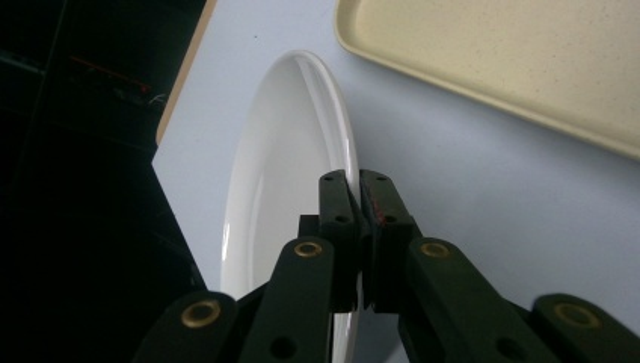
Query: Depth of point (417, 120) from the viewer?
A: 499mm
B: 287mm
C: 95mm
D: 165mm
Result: D
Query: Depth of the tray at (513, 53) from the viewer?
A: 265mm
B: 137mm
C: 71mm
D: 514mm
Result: B
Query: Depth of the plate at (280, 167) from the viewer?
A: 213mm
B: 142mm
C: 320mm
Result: A
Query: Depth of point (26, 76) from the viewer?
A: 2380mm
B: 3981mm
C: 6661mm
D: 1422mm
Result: D
